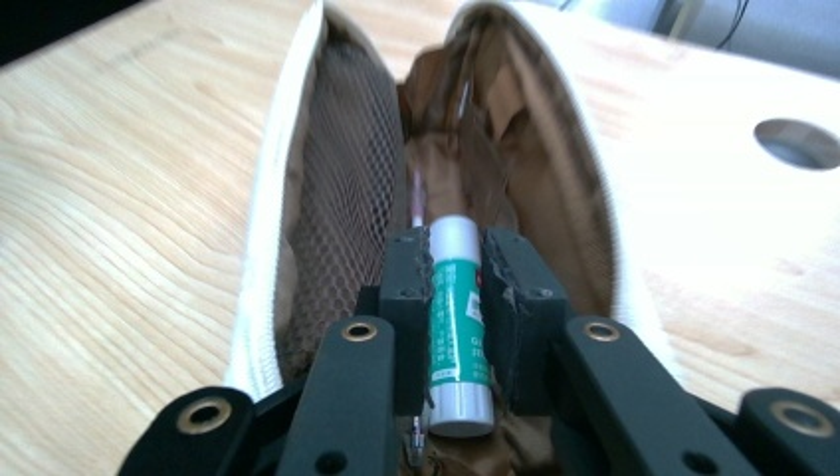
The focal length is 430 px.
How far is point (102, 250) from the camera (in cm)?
24.1
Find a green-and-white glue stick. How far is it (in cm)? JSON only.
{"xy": [456, 320], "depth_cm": 17.4}
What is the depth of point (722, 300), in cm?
20.6
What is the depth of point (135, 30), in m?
0.392
